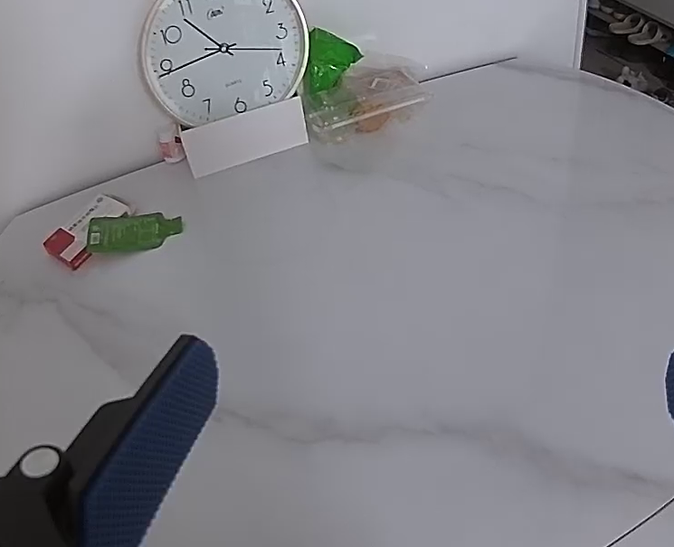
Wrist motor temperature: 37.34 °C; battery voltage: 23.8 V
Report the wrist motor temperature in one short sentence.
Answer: The wrist motor temperature is 37.34 °C.
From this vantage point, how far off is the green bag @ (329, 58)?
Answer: It's roughly 829 mm from the lens.
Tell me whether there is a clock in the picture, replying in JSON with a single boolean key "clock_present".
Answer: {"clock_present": true}
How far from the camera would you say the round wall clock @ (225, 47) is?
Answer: Around 765 mm.
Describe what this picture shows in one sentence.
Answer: A gripper with blue pads reaches over a white marble-patterned table that holds a round clock, a blank white card, a clear plastic container, a red-and-white box and some green packaging near the wall.
